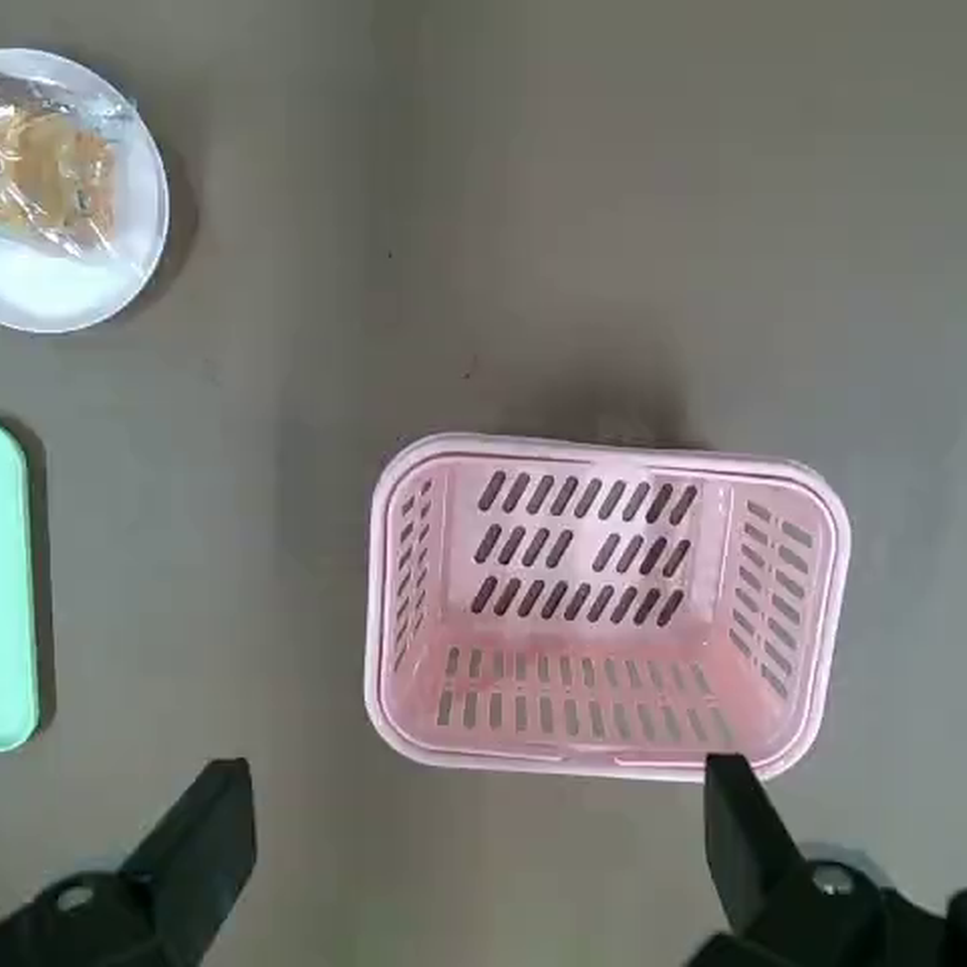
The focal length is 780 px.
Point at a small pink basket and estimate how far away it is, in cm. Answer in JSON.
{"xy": [591, 609], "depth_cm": 61.4}
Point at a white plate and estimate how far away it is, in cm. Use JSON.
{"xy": [17, 287], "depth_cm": 55.9}
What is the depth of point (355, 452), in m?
0.59
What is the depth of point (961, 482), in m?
0.59
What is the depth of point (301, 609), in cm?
60.9
